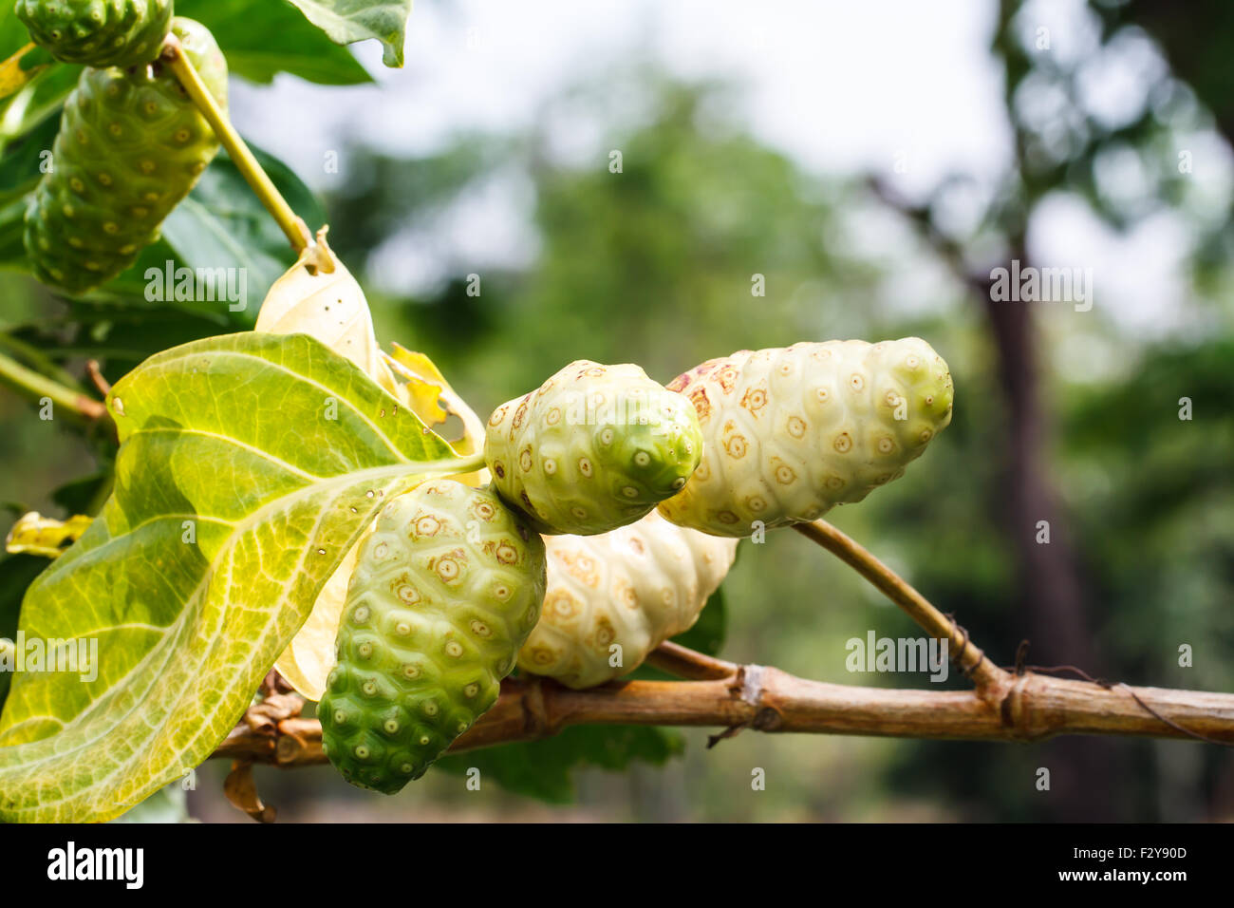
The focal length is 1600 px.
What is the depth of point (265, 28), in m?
0.57
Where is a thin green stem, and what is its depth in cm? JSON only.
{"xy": [237, 146], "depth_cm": 43.7}
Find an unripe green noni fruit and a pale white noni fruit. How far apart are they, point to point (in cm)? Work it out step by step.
Unripe green noni fruit: pixel (428, 630), depth ~ 36.1 cm
Pale white noni fruit: pixel (806, 428), depth ~ 38.0 cm
Difference across the image ~ 9.9 cm
Depth difference = 38.0 - 36.1 = 1.9 cm
Straight-line distance = sqrt(difference across the image**2 + depth difference**2) = sqrt(9.9**2 + 1.9**2) = 10.1 cm
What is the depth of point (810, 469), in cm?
38.1
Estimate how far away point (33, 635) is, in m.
0.43
